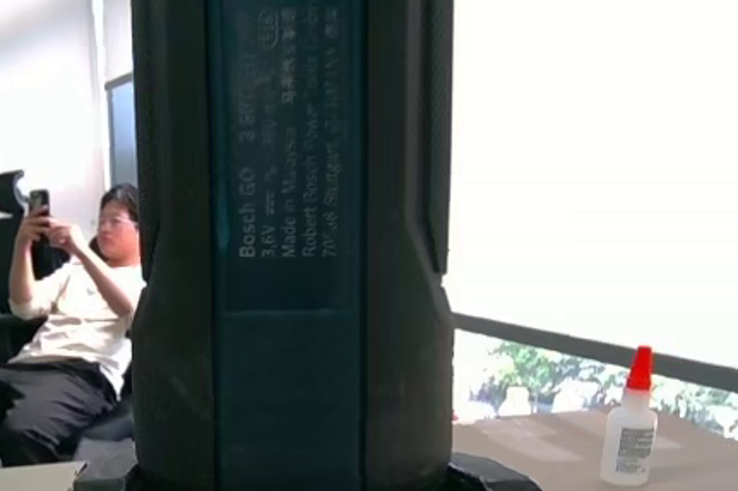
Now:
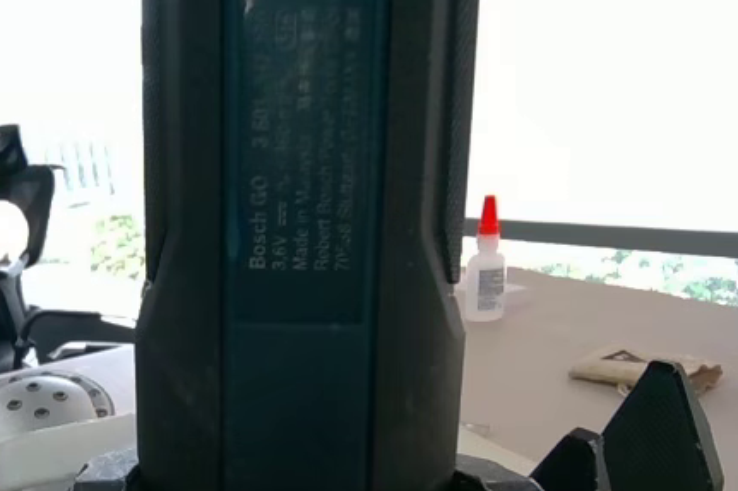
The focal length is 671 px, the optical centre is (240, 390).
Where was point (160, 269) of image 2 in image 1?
on the gripper
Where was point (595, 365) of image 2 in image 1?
out of view
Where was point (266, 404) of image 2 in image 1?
moved
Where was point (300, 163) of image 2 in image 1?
on the gripper
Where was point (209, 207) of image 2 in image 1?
on the gripper
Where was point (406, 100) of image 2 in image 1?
on the gripper
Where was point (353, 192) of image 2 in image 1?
on the gripper
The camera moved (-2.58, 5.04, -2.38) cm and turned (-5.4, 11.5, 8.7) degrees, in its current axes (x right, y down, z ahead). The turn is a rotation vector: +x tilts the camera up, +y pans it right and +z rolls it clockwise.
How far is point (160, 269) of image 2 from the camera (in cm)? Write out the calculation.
Match in image 1: it moves with the camera, so can't triangulate
Depth ~ 6.9 cm
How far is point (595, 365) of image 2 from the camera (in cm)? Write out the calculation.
Match in image 1: out of view, so can't triangulate
Depth ~ 47.8 cm
